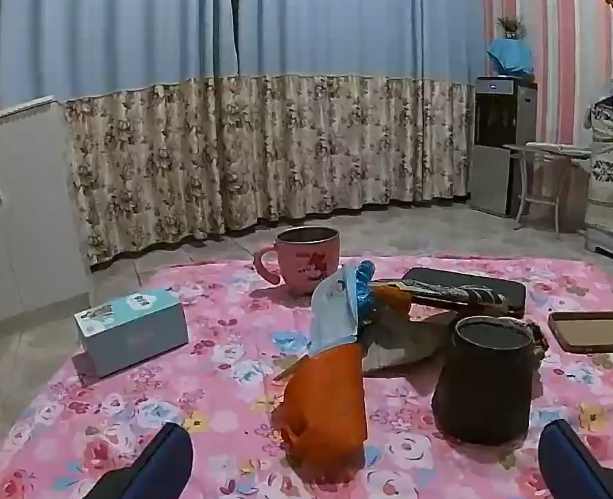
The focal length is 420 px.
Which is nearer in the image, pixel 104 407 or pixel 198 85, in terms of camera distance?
pixel 104 407

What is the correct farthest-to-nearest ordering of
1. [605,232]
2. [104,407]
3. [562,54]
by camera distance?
[562,54] > [605,232] > [104,407]

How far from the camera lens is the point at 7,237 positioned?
4.700 ft

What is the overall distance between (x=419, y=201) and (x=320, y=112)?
102.9 centimetres

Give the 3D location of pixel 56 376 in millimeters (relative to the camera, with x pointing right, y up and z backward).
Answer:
(-261, -117, -363)

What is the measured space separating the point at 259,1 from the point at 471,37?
1.677m

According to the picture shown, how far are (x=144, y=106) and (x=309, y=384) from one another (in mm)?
2248

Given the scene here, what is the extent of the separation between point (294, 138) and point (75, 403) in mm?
2402

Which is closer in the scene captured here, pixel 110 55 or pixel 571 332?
pixel 571 332

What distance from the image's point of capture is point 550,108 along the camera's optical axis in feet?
8.378

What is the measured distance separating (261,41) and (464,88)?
1.583 m

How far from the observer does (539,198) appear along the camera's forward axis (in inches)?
98.36

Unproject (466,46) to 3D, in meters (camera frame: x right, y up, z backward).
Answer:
(1.166, 1.615, -2.840)

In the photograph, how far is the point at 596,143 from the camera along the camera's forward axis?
74.55 inches

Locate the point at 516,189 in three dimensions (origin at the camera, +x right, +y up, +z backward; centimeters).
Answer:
(145.1, 46.1, -269.2)

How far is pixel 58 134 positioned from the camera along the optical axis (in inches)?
57.45

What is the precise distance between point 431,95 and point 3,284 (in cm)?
285.4

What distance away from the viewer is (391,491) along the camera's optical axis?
219 mm

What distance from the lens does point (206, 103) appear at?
224.3cm

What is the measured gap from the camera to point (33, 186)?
1.452m

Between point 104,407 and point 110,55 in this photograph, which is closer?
point 104,407

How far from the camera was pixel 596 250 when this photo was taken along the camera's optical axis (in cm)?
203.5

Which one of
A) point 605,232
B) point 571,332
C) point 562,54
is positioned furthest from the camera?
point 562,54
